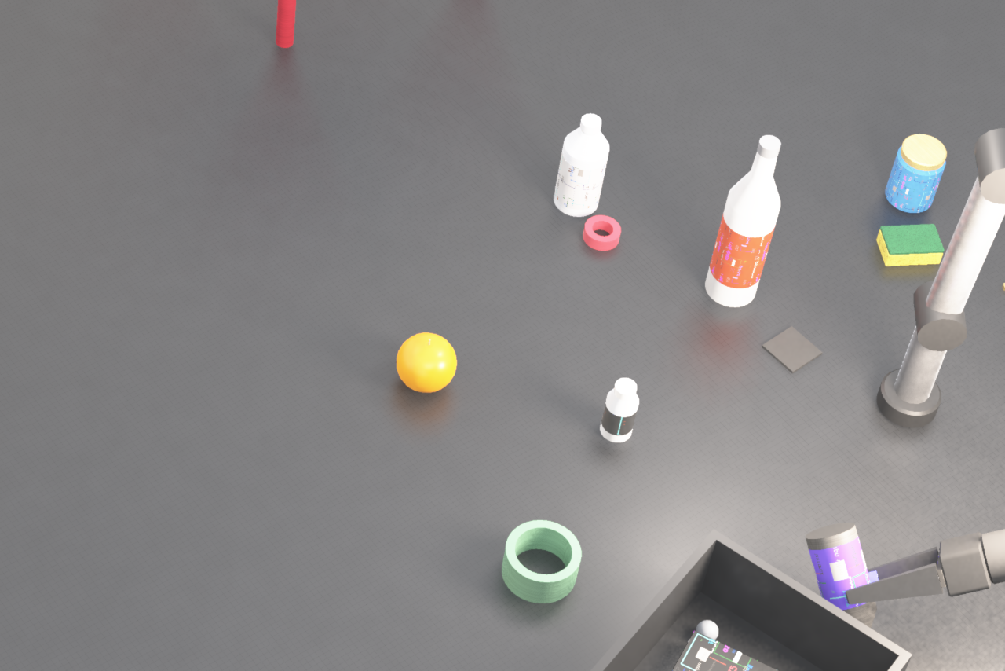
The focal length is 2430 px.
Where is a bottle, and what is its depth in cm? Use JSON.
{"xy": [840, 567], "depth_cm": 311.7}
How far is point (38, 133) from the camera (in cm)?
364.6
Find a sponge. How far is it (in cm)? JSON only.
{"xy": [910, 244], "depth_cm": 365.8}
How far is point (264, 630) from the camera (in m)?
3.11
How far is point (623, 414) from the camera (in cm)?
333.3
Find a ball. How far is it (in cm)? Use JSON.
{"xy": [707, 628], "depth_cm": 315.0}
